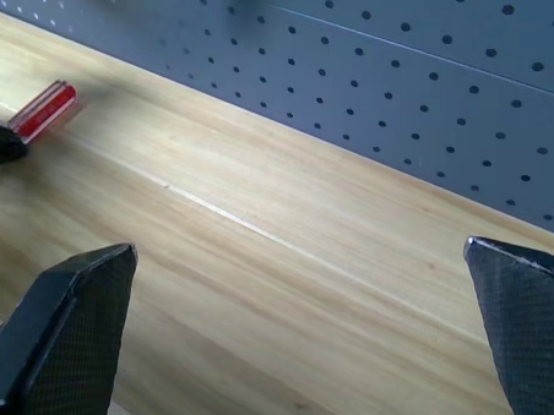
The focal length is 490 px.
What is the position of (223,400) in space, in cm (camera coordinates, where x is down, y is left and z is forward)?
(10.2, 2.8, 24.9)

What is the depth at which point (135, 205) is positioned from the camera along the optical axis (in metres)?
0.333

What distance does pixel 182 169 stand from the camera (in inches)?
13.95

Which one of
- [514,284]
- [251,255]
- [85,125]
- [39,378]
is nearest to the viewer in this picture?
[39,378]

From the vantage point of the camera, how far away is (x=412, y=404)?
0.247m

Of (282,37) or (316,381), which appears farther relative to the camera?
(282,37)

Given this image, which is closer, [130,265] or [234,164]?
[130,265]

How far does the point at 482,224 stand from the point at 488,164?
41 mm

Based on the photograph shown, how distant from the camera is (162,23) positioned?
15.45 inches

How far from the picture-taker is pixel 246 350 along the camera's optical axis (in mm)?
266

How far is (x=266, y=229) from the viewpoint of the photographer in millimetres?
318

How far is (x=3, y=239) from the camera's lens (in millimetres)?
316

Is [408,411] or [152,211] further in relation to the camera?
[152,211]

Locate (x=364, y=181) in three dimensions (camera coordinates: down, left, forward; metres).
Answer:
(-0.018, -0.061, 0.345)

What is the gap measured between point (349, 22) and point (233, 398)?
0.233 metres

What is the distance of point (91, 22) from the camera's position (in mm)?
439

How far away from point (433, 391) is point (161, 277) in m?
0.169

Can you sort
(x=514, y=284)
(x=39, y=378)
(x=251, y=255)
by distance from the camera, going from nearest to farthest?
1. (x=39, y=378)
2. (x=514, y=284)
3. (x=251, y=255)

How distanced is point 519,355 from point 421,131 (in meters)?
0.267

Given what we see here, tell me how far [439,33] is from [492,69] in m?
0.036

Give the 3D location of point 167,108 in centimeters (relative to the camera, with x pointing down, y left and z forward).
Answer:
(-8.2, 9.2, 40.0)

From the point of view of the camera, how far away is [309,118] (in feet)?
1.246

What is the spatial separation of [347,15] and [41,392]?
0.291 metres
